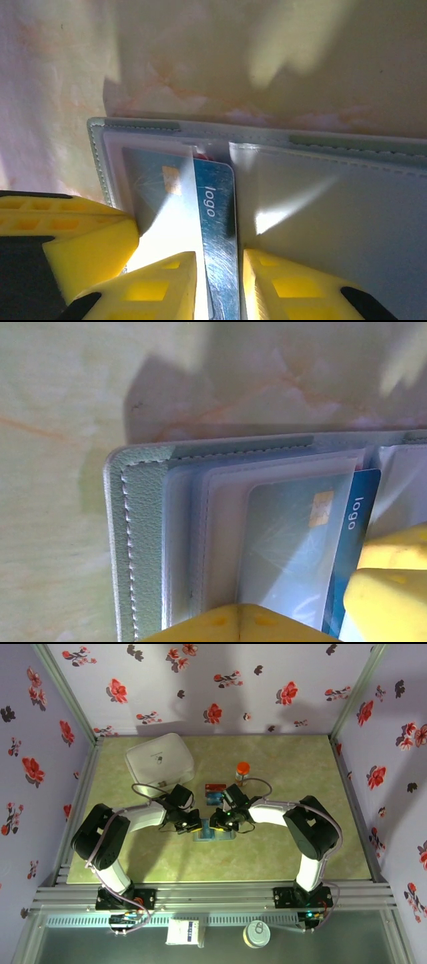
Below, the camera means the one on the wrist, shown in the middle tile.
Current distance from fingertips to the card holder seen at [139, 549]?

3.4 centimeters

